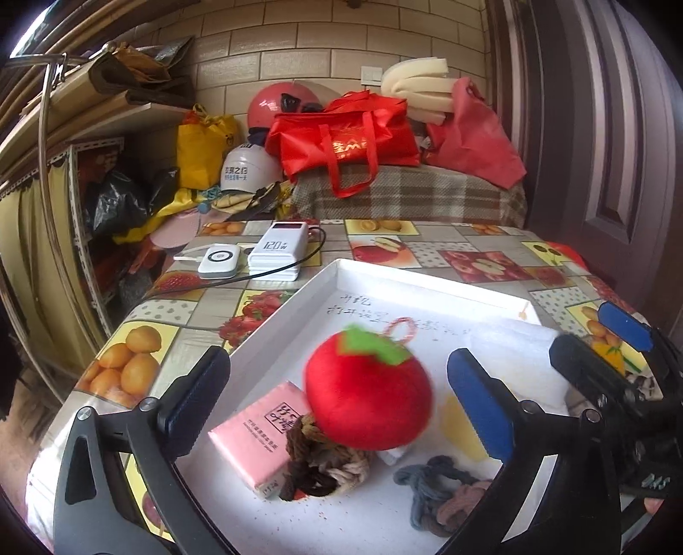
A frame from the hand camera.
camera depth of the red plush apple near (x=369, y=395): 99 mm
white tray (x, y): (x=273, y=325)
the pink tissue pack near (x=261, y=440) camera distance: 130 mm
depth of pixel (x=369, y=103): 615 mm
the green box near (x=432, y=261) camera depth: Not in frame
distance from camera to pixel (x=181, y=81): 640 mm
